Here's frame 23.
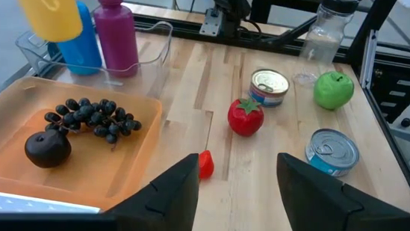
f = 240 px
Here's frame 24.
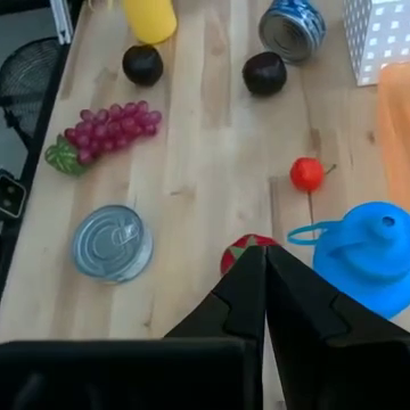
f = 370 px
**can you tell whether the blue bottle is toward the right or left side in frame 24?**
Right

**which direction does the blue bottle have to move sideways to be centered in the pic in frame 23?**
Right

